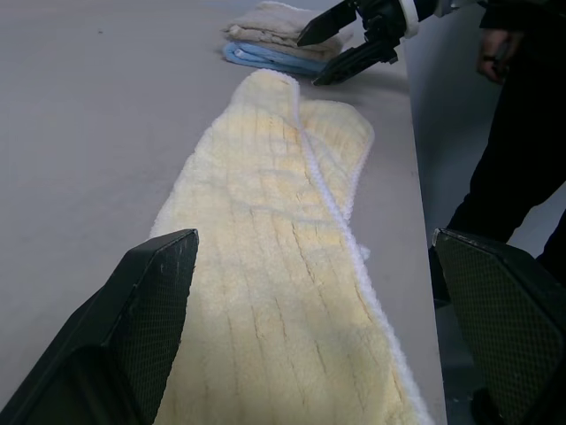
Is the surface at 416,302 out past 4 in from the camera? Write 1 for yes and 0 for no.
1

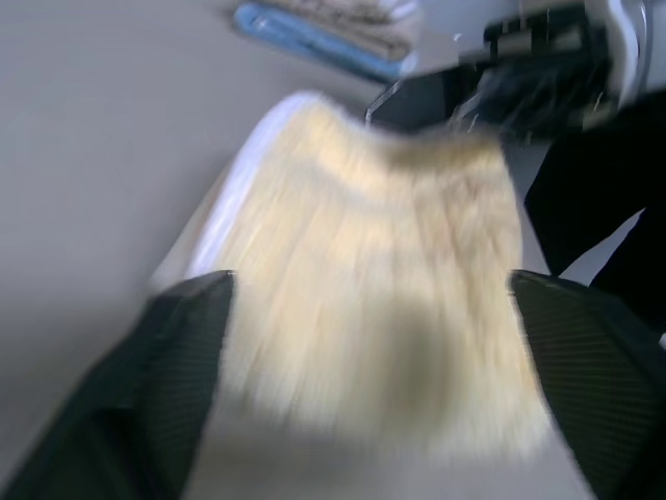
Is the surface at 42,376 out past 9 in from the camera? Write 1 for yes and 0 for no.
0

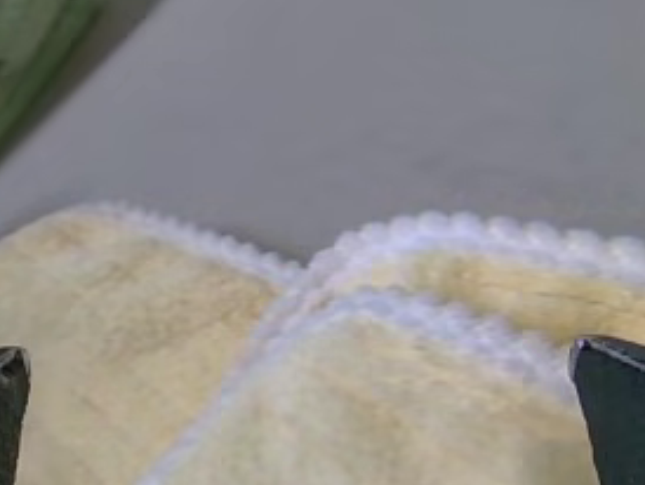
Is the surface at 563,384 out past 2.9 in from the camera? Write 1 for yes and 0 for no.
1

